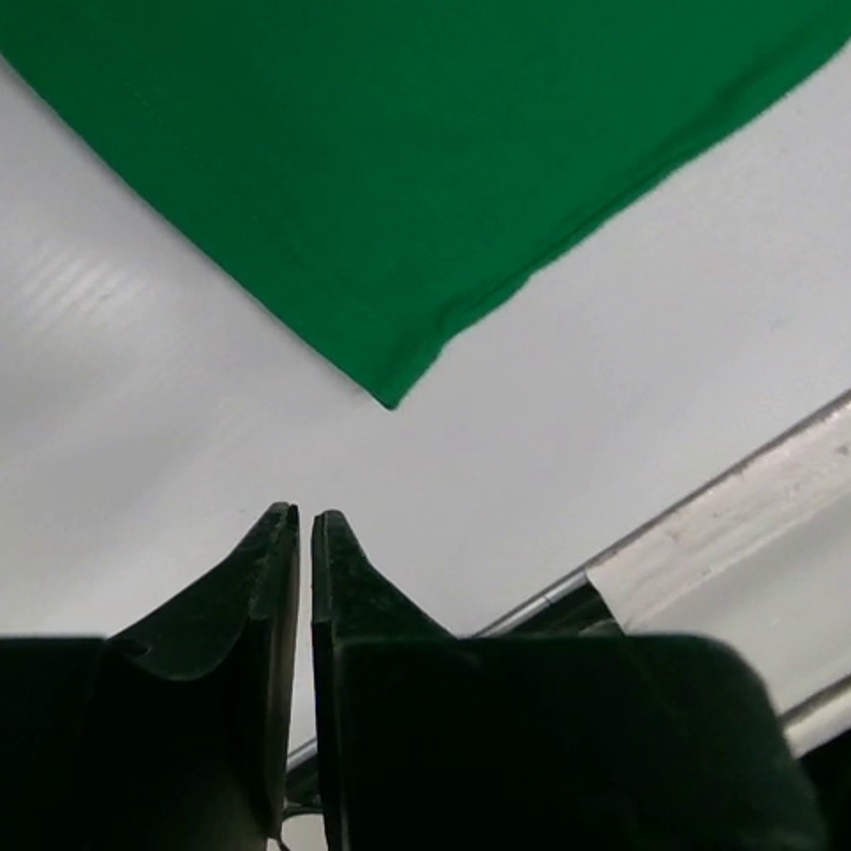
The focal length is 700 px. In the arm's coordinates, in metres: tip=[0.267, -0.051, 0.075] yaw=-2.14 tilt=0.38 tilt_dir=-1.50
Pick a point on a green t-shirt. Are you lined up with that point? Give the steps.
Green t-shirt: pixel (378, 160)
Going straight down, the gripper lands at: (245, 359)
Error right in the picture ≈ 0.037 m
Error up in the picture ≈ 0.052 m
Picture right, in the arm's axes = (cos(yaw), sin(yaw)) = (cos(-2.14), sin(-2.14)) = (-0.539, -0.842)
Picture up, in the arm's axes = (-sin(yaw), cos(yaw)) = (0.842, -0.539)
Move = error right * picture right + error up * picture up = 0.037 * (-0.539, -0.842) + 0.052 * (0.842, -0.539) = (0.024, -0.059) m
New position = tip + move = (0.267, -0.051) + (0.024, -0.059) = (0.291, -0.110) m
Length of the move = sqrt(0.024^2 + (-0.059)^2) = 0.064 m
Lined up (within 0.02 m)? 0.064 >= 0.02, so no
